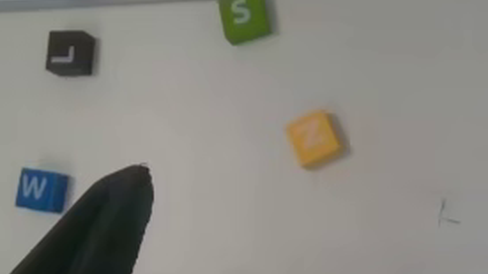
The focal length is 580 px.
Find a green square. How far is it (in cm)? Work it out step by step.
Position in the image: (244, 4)
Edge pixels: (221, 21), (266, 11)
Size in pixels = sqrt((266 - 221)^2 + (21 - 11)^2) = 46 px
Actual size ≈ 3.2 cm
Depth = focal length * actual size / size in pixels = 580 * 3.2 / 46 = 40.3 cm
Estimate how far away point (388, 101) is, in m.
0.39
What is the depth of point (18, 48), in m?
0.45
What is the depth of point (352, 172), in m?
0.39
